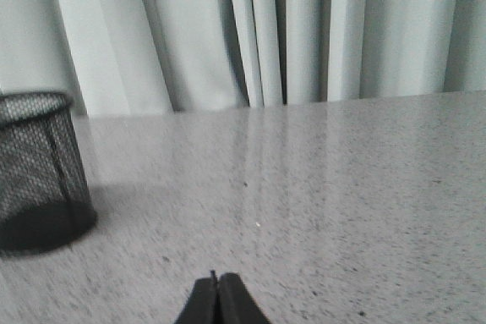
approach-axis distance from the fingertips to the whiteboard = whiteboard not visible
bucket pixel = (21, 169)
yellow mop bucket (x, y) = can't see any yellow mop bucket
